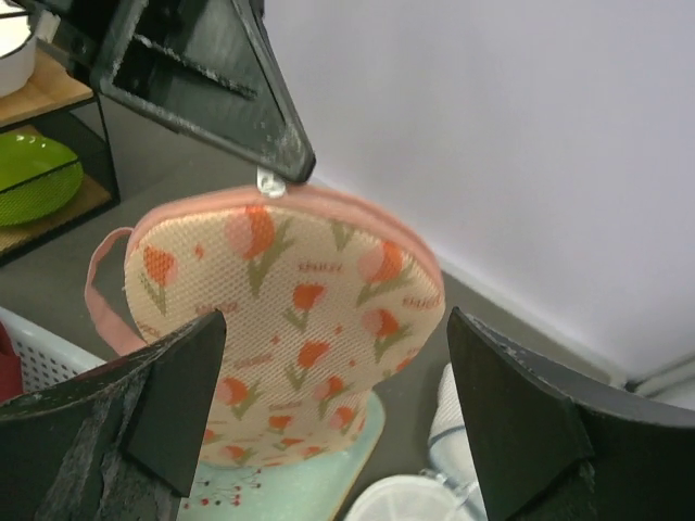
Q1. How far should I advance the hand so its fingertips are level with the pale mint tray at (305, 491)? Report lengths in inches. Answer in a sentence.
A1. The axial distance from the jaws to the pale mint tray at (305, 491) is 0.5 in.

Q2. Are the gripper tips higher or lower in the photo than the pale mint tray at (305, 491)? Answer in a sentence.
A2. In the photo, the gripper tips appear higher than the pale mint tray at (305, 491).

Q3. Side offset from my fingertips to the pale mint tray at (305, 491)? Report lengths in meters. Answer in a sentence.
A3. Seen from the wrist camera, the pale mint tray at (305, 491) is offset from the fingertips by 0.036 m left.

